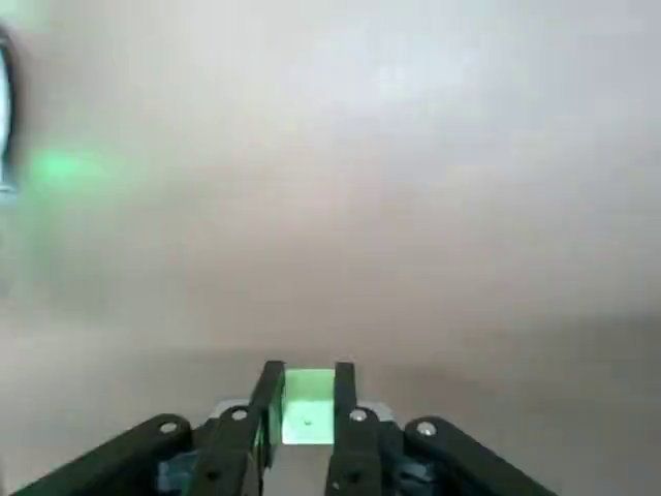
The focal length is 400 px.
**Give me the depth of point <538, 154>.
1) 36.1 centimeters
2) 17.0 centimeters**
2

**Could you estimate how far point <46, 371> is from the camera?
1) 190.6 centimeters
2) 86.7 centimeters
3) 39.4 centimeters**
3

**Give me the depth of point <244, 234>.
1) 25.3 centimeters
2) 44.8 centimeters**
1

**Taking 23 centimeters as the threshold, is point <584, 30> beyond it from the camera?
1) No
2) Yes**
1

